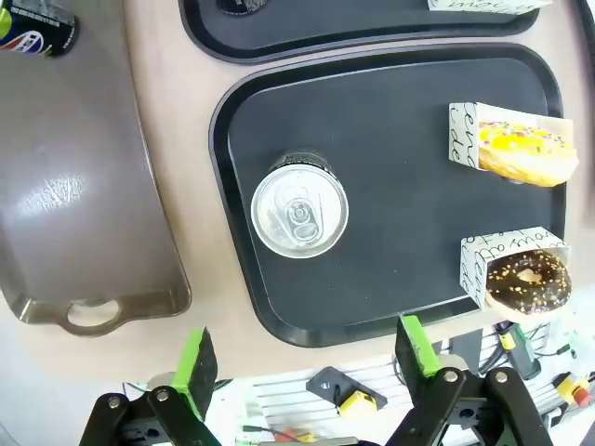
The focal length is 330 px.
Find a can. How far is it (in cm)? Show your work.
Location: (300, 208)
Edges: (264, 244), (333, 175)
Span in the image = sqrt((333 - 264)^2 + (244 - 175)^2) = 98 px
Real span ≈ 5.3 cm
Depth = focal length * real span / span in the image = 330 * 5.3 / 98 = 17.8 cm
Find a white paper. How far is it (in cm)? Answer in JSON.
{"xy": [480, 250], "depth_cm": 27.9}
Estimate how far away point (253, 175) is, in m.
0.284
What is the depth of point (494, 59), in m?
0.245
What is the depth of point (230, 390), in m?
0.544
